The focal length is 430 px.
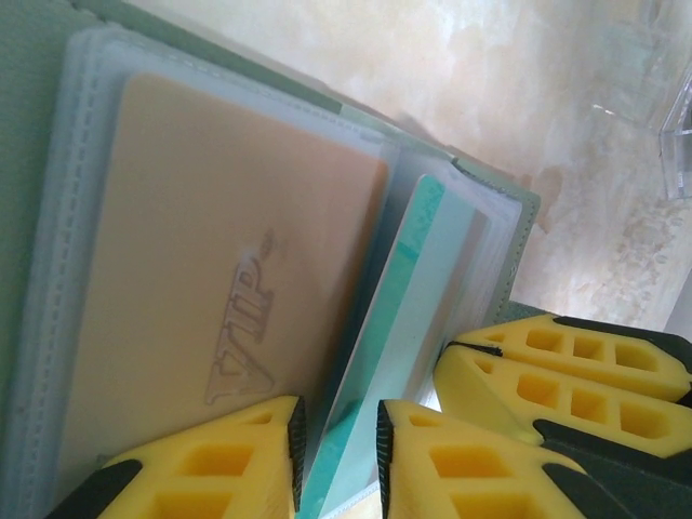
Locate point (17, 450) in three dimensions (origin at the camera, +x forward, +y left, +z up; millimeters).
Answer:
(60, 45, -27)

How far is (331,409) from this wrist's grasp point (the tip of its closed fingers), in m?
0.006

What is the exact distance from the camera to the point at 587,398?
0.360 feet

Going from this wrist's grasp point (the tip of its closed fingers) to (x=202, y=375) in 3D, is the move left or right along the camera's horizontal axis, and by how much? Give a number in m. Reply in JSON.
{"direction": "left", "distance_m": 0.025}

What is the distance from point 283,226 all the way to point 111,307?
0.031 metres

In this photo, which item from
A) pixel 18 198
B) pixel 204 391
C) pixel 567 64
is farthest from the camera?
pixel 567 64

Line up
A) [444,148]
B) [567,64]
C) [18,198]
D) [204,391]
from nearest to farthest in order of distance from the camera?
1. [18,198]
2. [204,391]
3. [444,148]
4. [567,64]

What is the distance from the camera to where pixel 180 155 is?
6.1 cm

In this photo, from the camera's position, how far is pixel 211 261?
0.070m

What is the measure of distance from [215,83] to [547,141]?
13.4 cm

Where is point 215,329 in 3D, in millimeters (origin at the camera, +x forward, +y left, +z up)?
(74, 21, -12)

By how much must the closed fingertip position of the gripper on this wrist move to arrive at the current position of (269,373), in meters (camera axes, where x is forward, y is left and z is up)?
(-0.007, 0.015, 0.012)

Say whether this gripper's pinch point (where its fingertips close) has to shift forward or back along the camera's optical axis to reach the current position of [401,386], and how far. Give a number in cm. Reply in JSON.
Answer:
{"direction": "forward", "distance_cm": 2.5}

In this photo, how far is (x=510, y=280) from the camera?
15.4cm

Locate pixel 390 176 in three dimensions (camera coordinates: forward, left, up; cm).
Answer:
(9.4, -1.1, 1.9)

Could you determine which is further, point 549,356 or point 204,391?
point 549,356

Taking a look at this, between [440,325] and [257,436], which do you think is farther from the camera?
[440,325]

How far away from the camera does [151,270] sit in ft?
0.208

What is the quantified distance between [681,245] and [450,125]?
484 mm

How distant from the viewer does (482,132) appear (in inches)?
4.91

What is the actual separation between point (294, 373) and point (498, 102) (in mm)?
97

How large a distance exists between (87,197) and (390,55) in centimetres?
6.7

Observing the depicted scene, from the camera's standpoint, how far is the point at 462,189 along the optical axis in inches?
4.21

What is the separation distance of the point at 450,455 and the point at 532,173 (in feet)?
0.389

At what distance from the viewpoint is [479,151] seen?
0.127m

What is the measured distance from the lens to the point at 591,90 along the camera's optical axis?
167 mm

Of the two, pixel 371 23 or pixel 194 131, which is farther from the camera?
pixel 371 23
